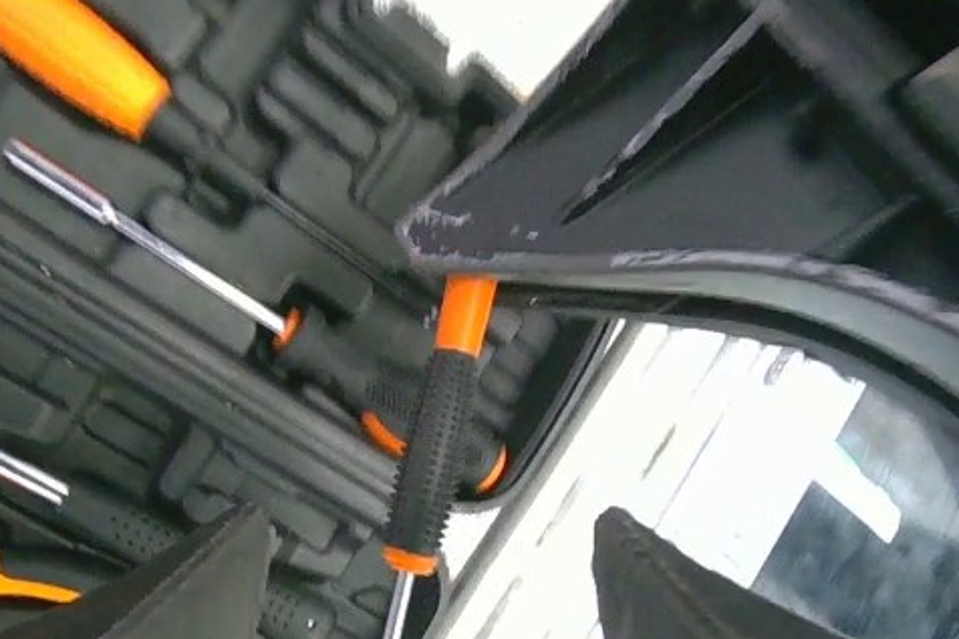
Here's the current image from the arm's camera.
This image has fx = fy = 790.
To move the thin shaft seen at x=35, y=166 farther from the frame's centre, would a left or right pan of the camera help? Right
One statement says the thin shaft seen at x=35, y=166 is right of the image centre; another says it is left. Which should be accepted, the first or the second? The second
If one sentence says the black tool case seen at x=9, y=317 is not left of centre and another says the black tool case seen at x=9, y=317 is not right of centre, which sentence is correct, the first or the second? The second
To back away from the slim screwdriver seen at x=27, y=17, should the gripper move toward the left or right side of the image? Right
